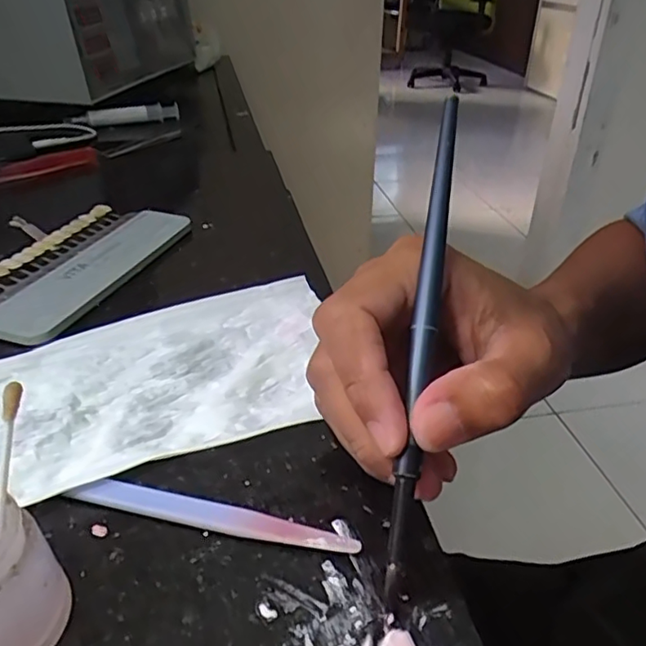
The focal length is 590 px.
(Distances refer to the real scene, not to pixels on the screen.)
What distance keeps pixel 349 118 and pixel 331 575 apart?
1266 mm

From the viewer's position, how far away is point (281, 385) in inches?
9.90

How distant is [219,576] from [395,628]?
0.176 feet

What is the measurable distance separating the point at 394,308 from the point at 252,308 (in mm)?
125

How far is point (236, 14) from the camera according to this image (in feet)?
3.376

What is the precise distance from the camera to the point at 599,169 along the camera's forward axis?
1.489 metres

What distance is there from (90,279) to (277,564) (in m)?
0.202

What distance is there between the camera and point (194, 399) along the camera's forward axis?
0.240m

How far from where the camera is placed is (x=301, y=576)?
17.8 cm

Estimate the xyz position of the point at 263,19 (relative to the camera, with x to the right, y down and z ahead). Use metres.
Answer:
(-0.112, -0.569, 1.104)

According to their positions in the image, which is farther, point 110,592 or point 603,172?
point 603,172

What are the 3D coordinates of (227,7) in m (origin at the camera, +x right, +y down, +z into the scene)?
(-0.162, -0.534, 0.999)

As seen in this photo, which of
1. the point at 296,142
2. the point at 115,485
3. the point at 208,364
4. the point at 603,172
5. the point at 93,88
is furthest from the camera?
the point at 603,172

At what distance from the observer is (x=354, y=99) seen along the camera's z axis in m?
1.329

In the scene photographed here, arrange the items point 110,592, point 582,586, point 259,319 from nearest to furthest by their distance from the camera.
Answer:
1. point 110,592
2. point 259,319
3. point 582,586

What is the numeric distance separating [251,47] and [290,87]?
0.483 ft

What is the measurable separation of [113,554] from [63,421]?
62 mm

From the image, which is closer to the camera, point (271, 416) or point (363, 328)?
point (363, 328)

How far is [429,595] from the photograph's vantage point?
0.566 ft

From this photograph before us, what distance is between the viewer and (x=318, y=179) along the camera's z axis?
1342mm

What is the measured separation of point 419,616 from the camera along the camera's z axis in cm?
16.8

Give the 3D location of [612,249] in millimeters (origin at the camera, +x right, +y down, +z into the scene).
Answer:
(175, -44, 358)

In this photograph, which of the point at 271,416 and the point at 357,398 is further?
the point at 271,416
